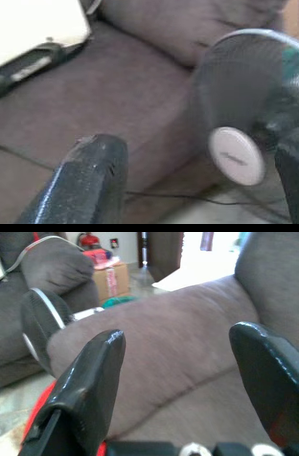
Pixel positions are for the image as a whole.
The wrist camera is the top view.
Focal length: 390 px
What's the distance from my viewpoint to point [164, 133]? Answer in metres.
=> 0.766
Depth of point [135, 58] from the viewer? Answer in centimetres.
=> 84.4
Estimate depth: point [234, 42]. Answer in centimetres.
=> 59.2
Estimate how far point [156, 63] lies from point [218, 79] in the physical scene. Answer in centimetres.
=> 22.9
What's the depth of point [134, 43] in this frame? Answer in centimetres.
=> 90.5
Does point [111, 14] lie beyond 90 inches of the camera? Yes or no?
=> no
